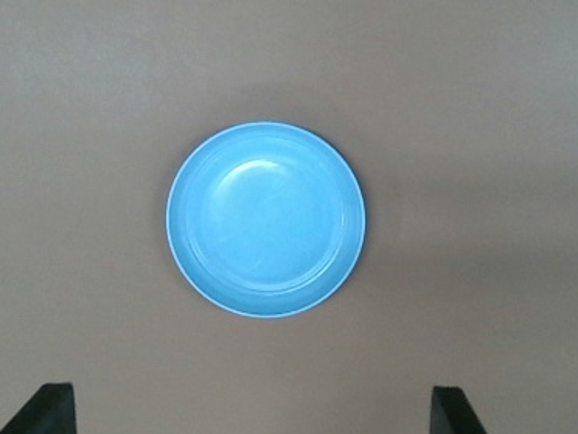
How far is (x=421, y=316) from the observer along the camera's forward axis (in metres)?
0.649

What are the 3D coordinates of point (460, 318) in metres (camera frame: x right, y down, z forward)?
(0.184, 0.108, 0.648)

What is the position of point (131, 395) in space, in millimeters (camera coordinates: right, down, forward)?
(-174, 196, 669)

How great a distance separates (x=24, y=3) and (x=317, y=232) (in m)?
0.378

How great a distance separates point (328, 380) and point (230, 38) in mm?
377

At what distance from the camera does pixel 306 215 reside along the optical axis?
625mm

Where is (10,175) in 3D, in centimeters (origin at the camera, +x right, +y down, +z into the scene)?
(-29.2, -4.4, 62.8)

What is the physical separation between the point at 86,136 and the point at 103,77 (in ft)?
0.208

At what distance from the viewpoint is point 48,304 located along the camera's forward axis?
65.1 centimetres

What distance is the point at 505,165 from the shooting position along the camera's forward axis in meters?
0.619

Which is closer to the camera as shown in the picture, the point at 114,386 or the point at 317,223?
the point at 317,223

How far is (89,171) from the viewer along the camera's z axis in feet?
2.052

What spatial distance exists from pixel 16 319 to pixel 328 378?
1.132 ft

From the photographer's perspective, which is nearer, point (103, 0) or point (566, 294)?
point (103, 0)

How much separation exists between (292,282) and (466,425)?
505 millimetres

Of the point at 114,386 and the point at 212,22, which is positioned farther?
the point at 114,386

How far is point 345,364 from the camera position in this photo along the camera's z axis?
65.9cm

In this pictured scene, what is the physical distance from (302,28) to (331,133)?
0.109m

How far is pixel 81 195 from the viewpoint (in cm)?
63.0

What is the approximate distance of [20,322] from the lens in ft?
2.151

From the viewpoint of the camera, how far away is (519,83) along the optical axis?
605 mm
